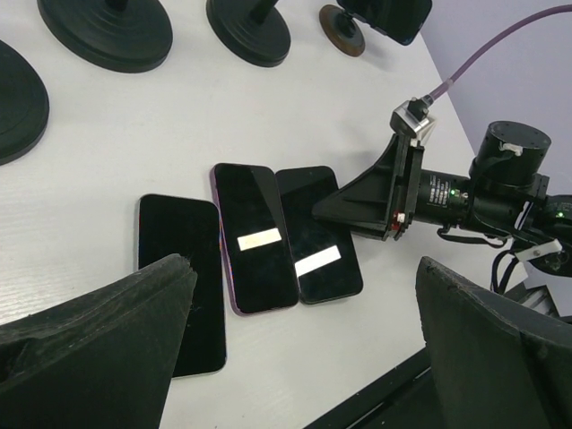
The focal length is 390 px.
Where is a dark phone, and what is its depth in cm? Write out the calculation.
Pixel: (324, 253)
Endpoints: (307, 168), (333, 299)
Size in pixels = sqrt((333 - 307)**2 + (299 - 168)**2) = 134 px
Real size ~ 14.9 cm
Depth = focal length * real size / size in pixels = 390 * 14.9 / 134 = 43.4 cm
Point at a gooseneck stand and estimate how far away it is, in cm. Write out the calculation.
Pixel: (115, 30)
Endpoints: (54, 35), (172, 35)
Size in pixels = 172 - 54 = 118 px
Real size ~ 10.3 cm
Depth = focal length * real size / size in pixels = 390 * 10.3 / 118 = 34.0 cm
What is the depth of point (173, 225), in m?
0.326
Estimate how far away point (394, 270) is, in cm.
49.6
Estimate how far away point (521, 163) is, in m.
0.348
